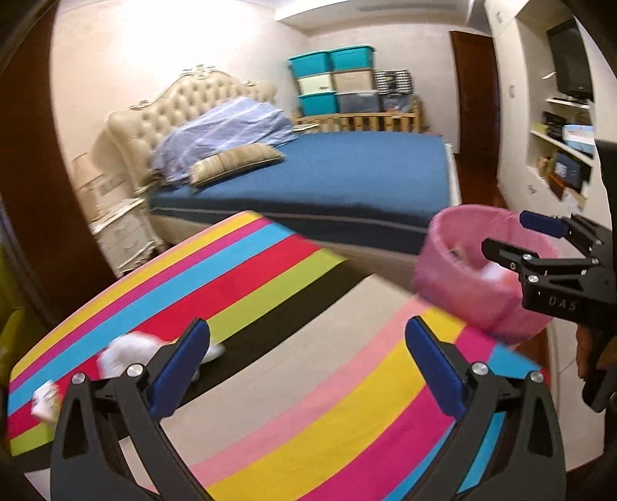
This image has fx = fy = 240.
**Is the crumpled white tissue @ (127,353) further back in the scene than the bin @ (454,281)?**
no

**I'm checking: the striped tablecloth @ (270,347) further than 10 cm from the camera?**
yes

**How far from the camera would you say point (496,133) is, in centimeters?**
I'd estimate 231.5 cm.

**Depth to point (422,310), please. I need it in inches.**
Approximately 8.9 in.

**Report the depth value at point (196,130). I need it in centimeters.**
Point (196,130) sits about 140.9 cm away.

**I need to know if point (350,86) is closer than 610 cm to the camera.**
yes

